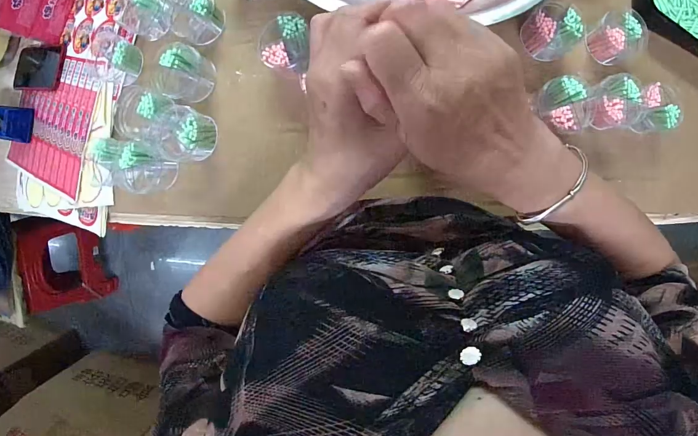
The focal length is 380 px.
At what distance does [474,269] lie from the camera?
0.226 m

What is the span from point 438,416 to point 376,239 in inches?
6.41

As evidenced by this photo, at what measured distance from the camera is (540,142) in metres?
0.198

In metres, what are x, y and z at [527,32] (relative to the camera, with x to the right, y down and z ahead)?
(0.211, -0.224, 0.380)

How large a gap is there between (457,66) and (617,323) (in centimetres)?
16.6

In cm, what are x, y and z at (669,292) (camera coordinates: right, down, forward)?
(24.9, 6.7, 21.5)

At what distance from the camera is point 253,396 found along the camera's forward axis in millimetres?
186

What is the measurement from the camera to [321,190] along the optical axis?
242mm

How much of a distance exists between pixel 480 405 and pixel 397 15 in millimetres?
200

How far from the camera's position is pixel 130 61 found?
43.9cm

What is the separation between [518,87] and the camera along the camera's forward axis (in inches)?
6.97

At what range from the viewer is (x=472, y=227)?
30.2 centimetres

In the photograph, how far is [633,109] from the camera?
1.080 feet

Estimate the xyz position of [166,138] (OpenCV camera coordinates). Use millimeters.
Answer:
(-218, -88, 402)

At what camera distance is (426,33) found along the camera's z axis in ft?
0.512
